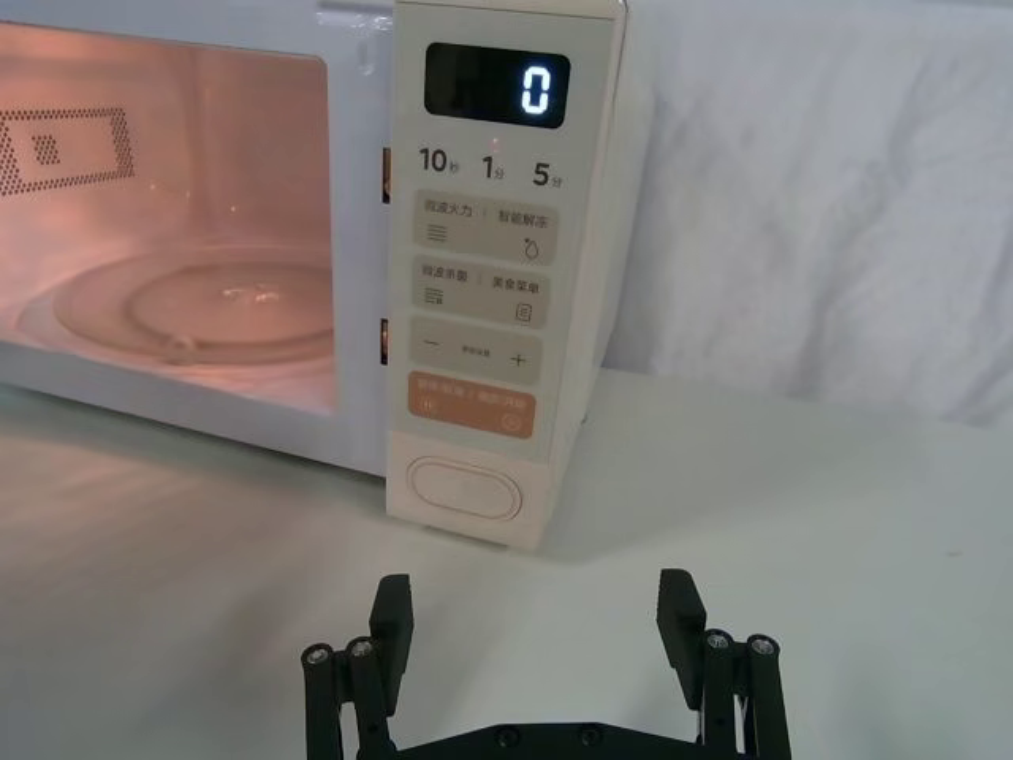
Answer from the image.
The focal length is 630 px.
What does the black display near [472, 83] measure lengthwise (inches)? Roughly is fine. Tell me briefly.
Estimated 2 inches.
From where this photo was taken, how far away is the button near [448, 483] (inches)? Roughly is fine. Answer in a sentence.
I'd estimate 12 inches.
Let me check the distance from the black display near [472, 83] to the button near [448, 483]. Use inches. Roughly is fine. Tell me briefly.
Somewhere around 7 inches.
